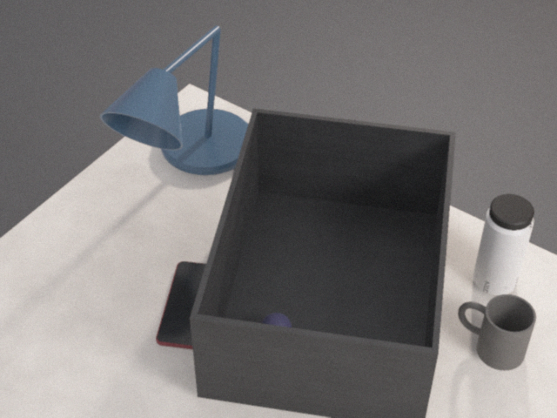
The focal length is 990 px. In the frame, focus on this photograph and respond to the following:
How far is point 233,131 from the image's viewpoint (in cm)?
167.2

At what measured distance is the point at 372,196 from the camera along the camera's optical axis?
1.555 meters

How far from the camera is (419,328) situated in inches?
55.28

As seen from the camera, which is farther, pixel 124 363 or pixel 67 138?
pixel 67 138

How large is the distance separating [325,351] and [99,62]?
1.886 m

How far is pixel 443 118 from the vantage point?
107.36 inches

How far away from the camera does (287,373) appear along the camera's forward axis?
125.0cm

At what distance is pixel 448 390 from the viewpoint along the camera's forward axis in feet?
4.382

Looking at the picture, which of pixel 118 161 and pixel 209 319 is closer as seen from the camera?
pixel 209 319

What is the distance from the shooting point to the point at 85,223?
154.8 centimetres

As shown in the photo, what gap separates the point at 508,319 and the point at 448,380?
122mm

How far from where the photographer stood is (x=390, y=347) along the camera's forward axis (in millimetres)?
1177

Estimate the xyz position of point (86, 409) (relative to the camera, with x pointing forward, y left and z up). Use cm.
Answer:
(131.2, 25.3, -26.5)

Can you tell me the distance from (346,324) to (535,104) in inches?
61.65

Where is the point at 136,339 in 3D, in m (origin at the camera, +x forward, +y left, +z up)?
(1.393, 0.199, -0.182)

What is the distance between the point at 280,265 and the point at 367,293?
13.8cm

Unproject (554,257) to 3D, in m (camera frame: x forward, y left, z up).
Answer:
(1.503, -0.417, -0.073)

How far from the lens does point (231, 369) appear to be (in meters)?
1.267

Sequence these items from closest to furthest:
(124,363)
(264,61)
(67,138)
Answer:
1. (124,363)
2. (67,138)
3. (264,61)

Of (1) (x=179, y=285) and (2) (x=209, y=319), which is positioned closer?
(2) (x=209, y=319)

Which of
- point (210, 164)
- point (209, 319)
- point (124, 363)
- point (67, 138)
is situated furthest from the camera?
point (67, 138)

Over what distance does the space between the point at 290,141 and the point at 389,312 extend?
297 mm

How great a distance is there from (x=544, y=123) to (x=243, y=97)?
0.831 metres
